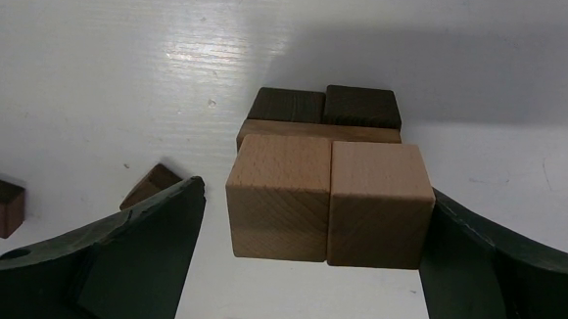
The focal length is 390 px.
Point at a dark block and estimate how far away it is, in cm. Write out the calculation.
Position in the image: (351, 107)
Edges: (326, 104), (398, 111)
Size in the image = sqrt((398 - 326)^2 + (111 - 104)^2) = 72 px
Real size ≈ 2.9 cm
Depth = focal length * real size / size in the image = 390 * 2.9 / 72 = 15.7 cm
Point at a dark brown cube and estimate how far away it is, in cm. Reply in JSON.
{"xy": [11, 196], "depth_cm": 20.6}
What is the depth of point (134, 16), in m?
0.159
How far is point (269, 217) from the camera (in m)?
0.116
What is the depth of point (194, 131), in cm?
18.7
